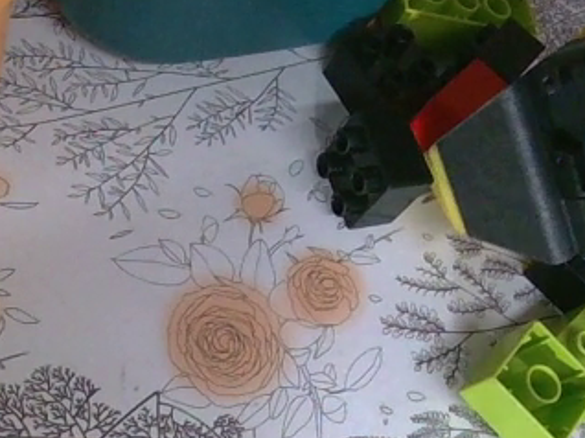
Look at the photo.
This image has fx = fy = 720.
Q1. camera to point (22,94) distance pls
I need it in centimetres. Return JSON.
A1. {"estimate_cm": 24.4}

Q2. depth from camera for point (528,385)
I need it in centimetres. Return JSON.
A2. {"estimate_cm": 23.8}

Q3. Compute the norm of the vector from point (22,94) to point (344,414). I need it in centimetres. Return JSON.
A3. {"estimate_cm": 15.4}

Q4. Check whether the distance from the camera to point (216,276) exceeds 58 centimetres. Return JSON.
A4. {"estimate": false}

